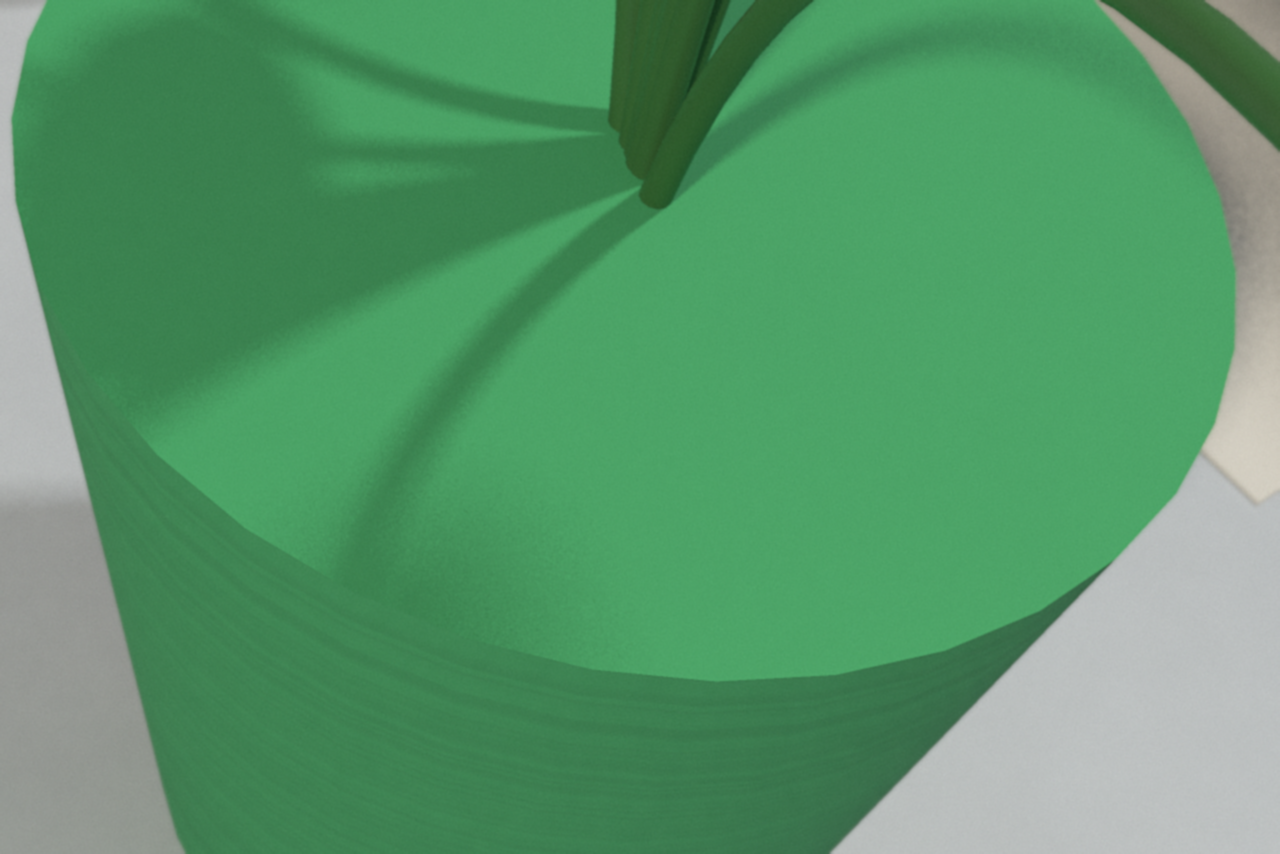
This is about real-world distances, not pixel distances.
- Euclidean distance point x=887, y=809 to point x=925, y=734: 11.0 cm
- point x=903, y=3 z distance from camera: 32.2 cm
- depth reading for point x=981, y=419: 28.0 cm
